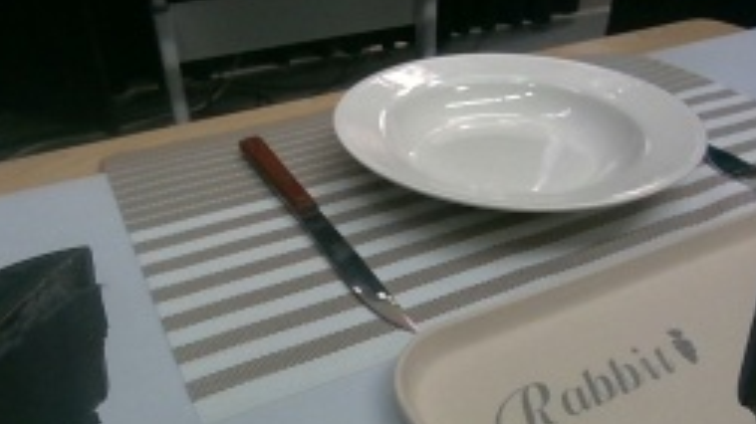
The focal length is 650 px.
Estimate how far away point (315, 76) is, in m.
2.276
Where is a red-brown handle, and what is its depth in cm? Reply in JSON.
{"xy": [258, 153], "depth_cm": 41.3}
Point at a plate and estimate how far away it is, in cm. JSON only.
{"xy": [512, 132], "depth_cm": 43.1}
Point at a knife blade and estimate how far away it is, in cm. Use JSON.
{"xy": [351, 267], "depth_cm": 32.3}
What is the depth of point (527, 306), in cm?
28.5
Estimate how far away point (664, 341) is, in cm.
27.4
